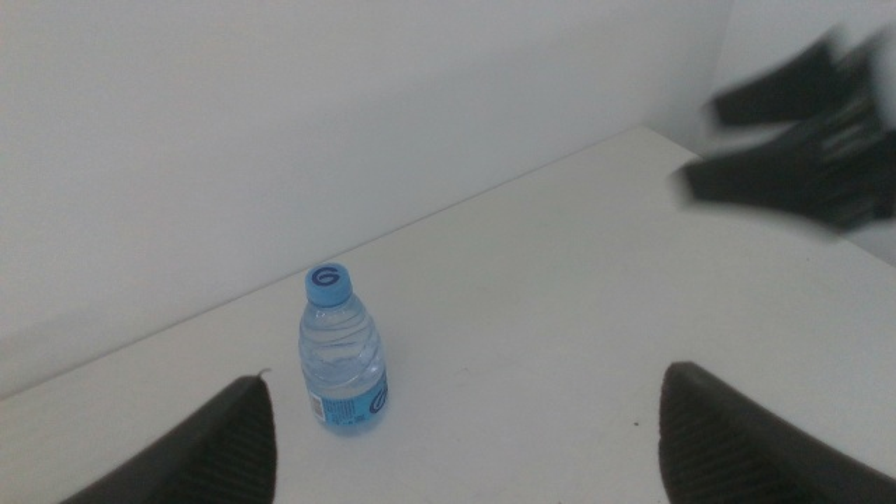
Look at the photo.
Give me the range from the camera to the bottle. 18.3 inches, roughly.
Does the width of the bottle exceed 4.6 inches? Nope.
